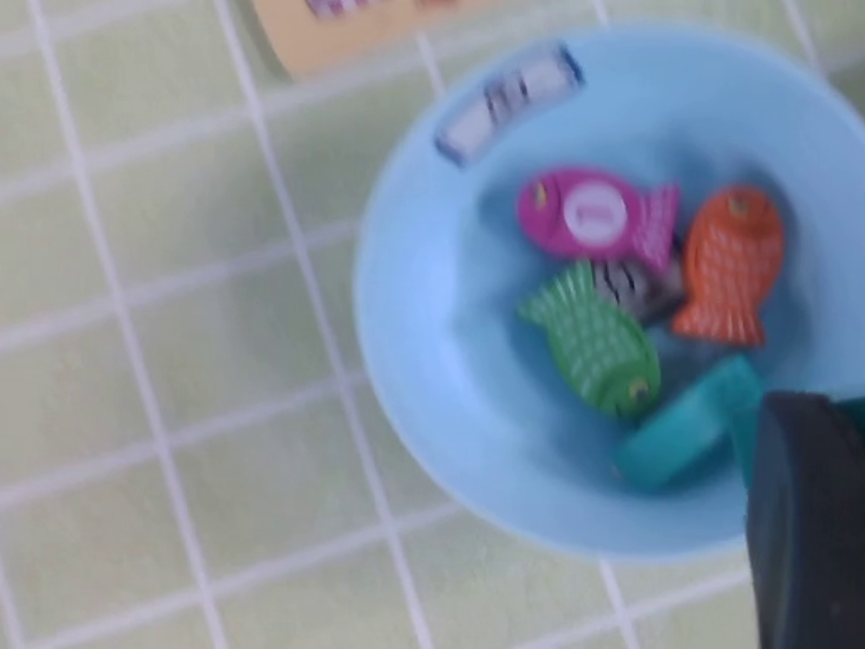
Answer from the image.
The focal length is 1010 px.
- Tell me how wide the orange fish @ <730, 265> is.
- 2.3 centimeters
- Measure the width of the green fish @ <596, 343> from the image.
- 2.2 centimeters
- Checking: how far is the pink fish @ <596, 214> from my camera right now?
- 24.7 centimeters
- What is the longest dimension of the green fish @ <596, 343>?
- 3.9 centimeters
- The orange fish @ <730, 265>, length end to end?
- 3.9 centimeters
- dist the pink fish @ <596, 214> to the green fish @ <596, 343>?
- 3.1 centimeters
